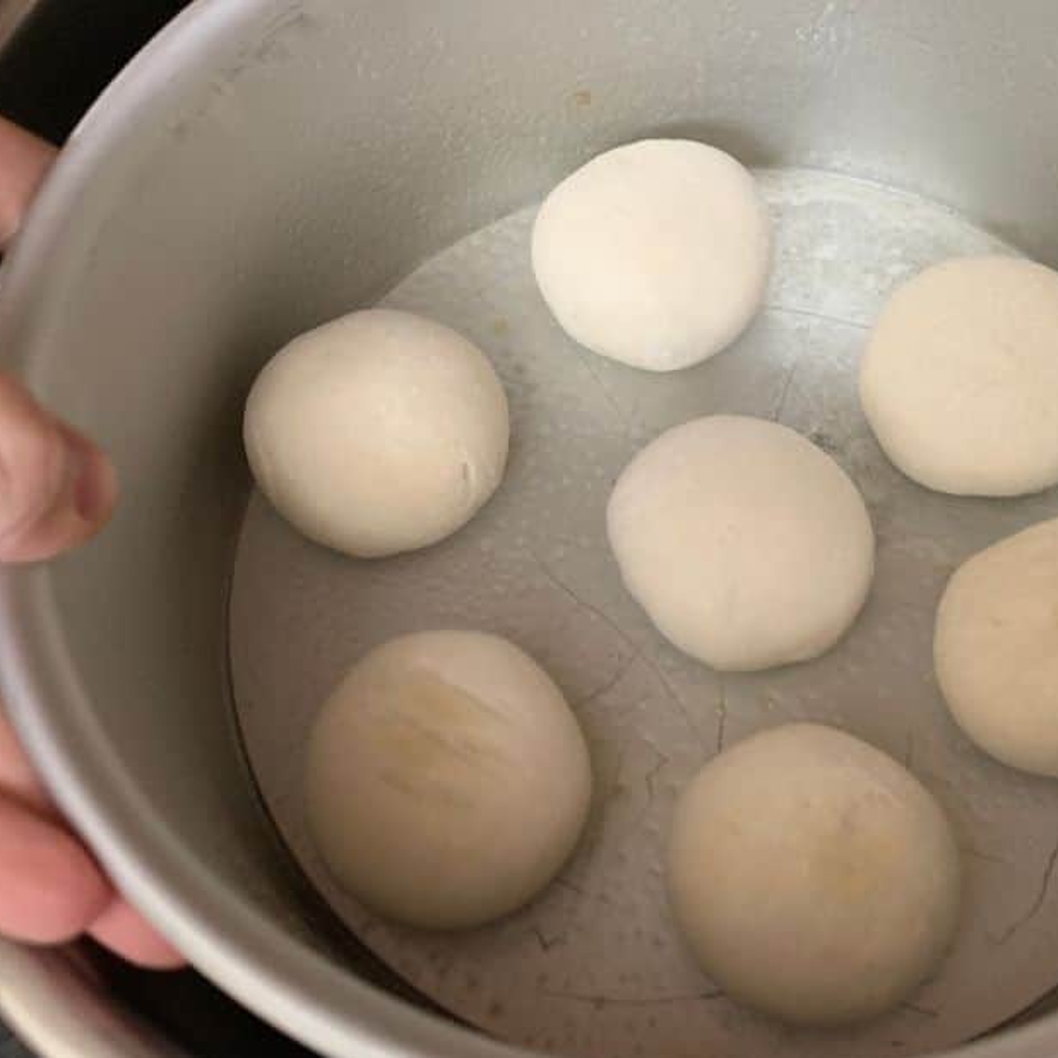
The estimated width of the dough ball at x=814, y=875 is 5.0 cm.
